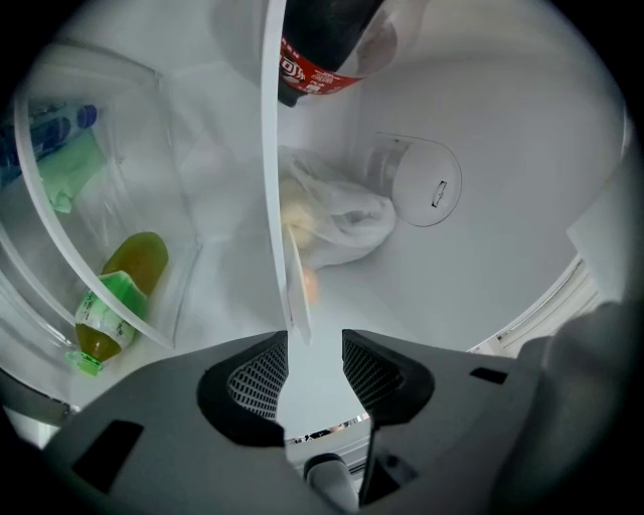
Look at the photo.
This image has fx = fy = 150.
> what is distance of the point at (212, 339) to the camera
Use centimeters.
Approximately 18.9 centimeters
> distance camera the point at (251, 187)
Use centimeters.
Approximately 31.0 centimeters
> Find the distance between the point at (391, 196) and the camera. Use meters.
Approximately 0.233 meters
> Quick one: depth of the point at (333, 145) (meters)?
Approximately 0.302 meters
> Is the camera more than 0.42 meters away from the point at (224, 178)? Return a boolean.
False
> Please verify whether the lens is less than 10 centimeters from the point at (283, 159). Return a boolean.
False
